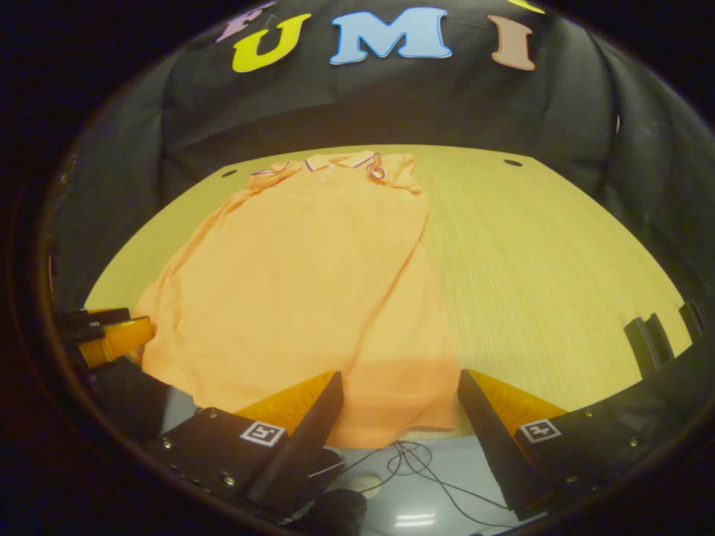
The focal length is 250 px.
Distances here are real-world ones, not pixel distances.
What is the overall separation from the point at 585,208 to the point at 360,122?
2.146 feet

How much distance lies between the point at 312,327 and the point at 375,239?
13.5cm

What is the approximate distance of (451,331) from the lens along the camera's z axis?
172 mm

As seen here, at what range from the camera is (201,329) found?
195mm

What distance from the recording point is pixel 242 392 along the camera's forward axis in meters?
0.147

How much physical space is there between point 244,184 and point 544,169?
792 mm

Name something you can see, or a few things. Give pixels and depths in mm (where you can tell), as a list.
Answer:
- pale floor (436,506)
- shirt (310,283): 227 mm
- table (555,283): 188 mm

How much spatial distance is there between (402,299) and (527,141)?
30.68 inches

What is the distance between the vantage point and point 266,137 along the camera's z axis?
656 mm

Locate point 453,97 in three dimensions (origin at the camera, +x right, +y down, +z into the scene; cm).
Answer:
(24.3, -57.5, 47.8)

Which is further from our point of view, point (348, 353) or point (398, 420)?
point (348, 353)

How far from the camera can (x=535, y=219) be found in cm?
27.8

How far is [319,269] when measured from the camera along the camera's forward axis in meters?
0.241

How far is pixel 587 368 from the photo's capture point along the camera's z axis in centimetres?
11.2

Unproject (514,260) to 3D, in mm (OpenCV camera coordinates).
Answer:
(171, -11, 221)

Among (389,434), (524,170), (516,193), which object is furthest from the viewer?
(524,170)

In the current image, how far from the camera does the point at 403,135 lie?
2.018ft

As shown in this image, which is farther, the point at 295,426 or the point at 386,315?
the point at 386,315
